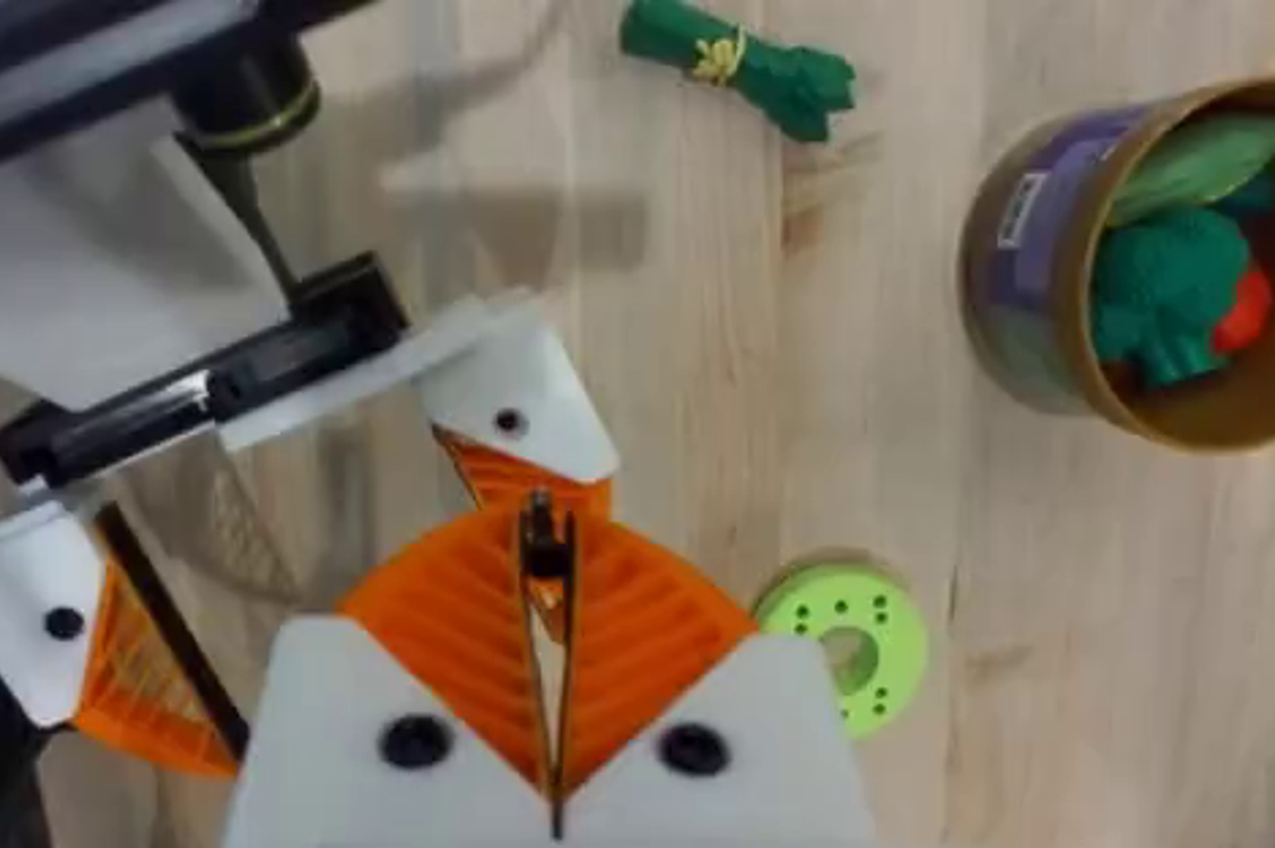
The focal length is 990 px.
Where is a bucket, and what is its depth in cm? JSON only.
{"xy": [1037, 221], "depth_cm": 39.0}
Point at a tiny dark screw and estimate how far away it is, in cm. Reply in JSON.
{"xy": [63, 623], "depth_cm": 27.1}
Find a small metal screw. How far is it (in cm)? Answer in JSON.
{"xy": [414, 737], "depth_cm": 13.9}
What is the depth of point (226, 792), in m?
0.48
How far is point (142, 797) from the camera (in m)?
0.47
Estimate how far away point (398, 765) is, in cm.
13.4
